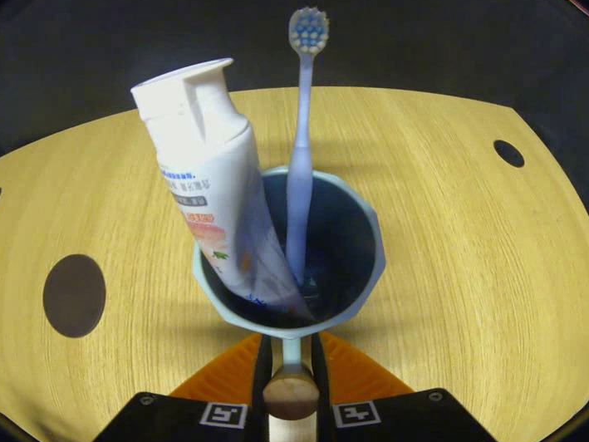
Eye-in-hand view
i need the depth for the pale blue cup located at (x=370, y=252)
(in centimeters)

11.9 centimeters

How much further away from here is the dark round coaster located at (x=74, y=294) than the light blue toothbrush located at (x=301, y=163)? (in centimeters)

6.7 centimeters

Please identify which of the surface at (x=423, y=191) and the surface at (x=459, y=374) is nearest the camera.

the surface at (x=459, y=374)

